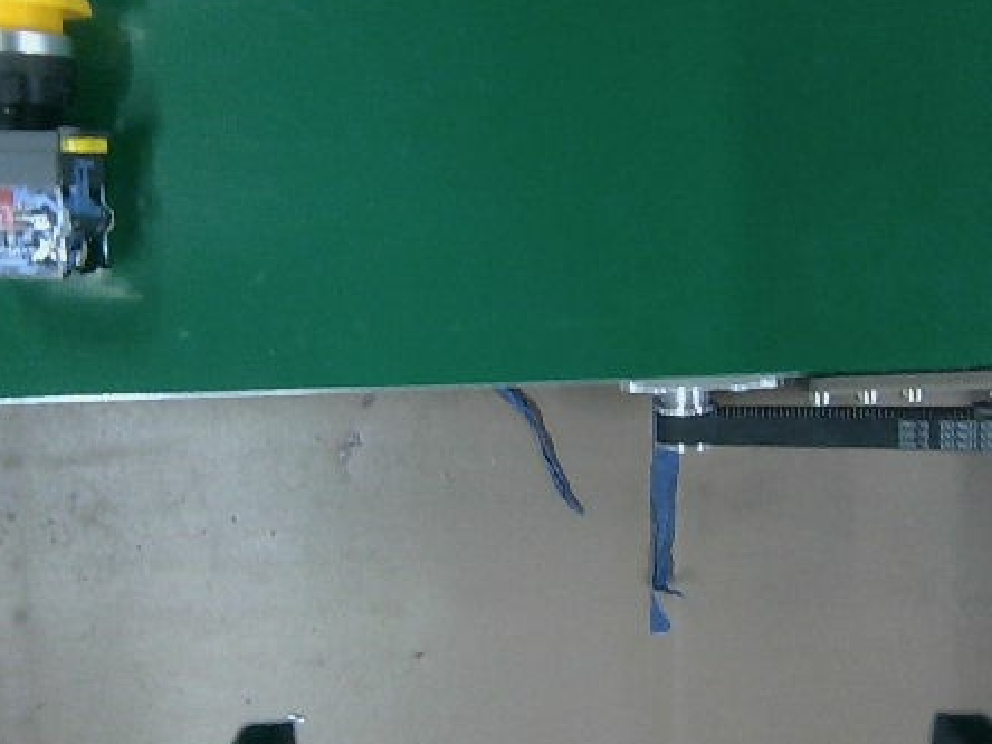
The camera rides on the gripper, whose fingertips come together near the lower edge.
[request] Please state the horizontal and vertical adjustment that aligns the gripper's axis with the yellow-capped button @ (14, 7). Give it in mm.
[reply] left by 156; up by 142
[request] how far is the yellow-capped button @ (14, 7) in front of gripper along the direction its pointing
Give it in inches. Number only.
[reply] 5.6
